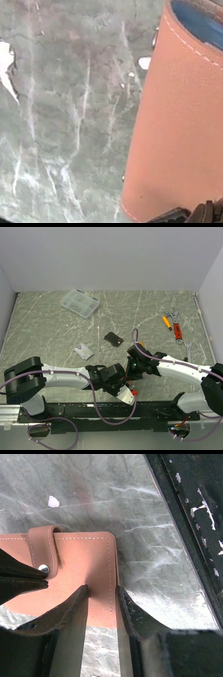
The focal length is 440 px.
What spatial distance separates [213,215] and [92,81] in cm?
8.8

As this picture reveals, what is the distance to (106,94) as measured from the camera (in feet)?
0.626

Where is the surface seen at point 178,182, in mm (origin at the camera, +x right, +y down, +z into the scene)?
(25, 27, 164)

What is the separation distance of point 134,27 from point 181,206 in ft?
0.229

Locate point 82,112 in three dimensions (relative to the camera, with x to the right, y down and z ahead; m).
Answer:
(-0.011, 0.001, 0.207)

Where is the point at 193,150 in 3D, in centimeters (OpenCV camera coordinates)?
(2.8, 1.3, 14.9)

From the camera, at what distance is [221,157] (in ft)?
0.466

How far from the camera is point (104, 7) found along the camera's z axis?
0.168m

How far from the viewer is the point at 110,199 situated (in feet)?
0.761

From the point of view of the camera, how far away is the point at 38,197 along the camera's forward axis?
0.910 feet

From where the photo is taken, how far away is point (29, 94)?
8.87 inches

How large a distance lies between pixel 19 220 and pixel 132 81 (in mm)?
171

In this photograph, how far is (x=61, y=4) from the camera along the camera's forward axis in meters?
0.181

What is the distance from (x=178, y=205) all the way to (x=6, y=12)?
0.350 ft

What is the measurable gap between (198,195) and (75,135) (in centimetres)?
7.8

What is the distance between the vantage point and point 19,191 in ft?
0.943

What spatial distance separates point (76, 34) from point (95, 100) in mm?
29

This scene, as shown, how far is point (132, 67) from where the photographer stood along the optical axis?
0.174 m
